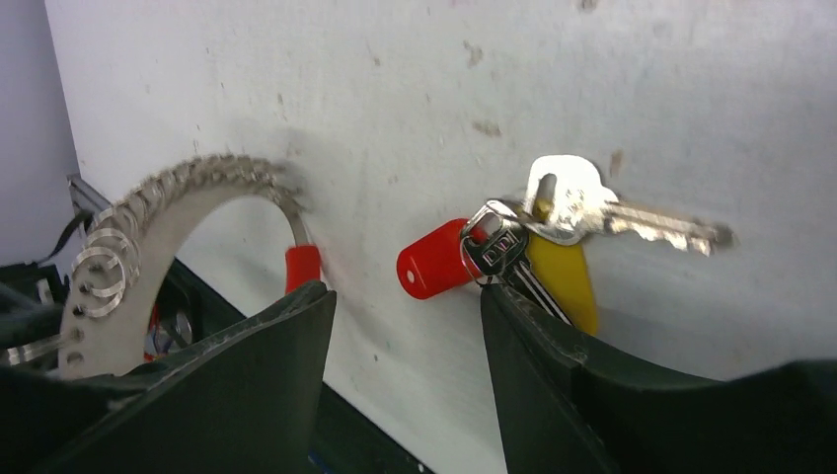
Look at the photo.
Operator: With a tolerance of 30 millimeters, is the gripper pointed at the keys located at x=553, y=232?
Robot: no
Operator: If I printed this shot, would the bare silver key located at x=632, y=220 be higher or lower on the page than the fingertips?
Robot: higher
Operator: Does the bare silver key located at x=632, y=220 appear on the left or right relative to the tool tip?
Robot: right
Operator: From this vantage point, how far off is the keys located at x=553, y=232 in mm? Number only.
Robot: 130
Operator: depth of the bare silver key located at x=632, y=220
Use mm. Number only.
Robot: 115
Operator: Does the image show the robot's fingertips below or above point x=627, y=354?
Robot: above
